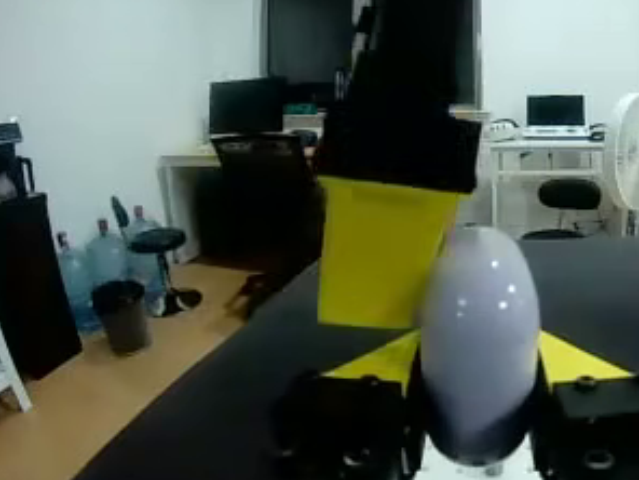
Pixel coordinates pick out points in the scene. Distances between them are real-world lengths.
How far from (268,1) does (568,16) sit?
2.22 metres

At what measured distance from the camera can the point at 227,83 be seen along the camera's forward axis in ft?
9.36

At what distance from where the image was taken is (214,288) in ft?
8.59

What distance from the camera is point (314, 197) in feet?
6.35

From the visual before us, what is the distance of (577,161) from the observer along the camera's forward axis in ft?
6.88

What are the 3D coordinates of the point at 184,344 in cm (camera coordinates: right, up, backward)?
(-64.1, -48.1, -199.7)

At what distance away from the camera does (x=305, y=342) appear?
423mm

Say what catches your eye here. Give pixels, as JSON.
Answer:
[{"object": "case", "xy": [478, 331]}]

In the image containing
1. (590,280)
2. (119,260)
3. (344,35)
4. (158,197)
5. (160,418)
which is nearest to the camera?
(160,418)

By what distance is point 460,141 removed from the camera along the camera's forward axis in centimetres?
7.5

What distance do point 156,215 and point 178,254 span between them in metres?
0.33

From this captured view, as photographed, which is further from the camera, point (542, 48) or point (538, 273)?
point (542, 48)

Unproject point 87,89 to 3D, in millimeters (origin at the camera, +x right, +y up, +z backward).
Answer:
(-1327, 705, -2163)

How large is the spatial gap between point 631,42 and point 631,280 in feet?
8.36

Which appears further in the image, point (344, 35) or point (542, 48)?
point (344, 35)

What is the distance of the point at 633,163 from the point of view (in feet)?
3.18

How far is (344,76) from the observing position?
2.54m

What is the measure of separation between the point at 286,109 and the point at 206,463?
3.15m
